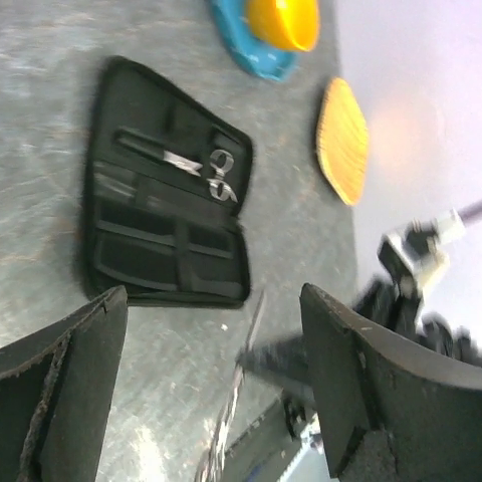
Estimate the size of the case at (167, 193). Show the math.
Real span ~ 21.0 cm
Endpoints: (165, 305), (170, 82)
Apparent span = sqrt((170 - 165)**2 + (305 - 82)**2) = 223 px
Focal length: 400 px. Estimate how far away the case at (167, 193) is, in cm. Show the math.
Depth = focal length * real span / apparent span = 400 * 21.0 / 223 = 37.7 cm
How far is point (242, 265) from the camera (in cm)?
46.6
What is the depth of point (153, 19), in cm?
38.4
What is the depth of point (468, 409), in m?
0.05
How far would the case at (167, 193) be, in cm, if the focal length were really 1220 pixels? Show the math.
Depth = focal length * real span / apparent span = 1220 * 21.0 / 223 = 114.9 cm
